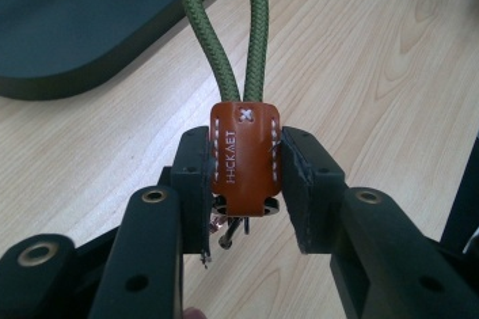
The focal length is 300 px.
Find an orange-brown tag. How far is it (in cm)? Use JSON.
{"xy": [244, 125], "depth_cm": 9.7}
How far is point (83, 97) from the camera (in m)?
0.219
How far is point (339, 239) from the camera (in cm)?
7.8
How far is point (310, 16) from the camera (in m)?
0.291
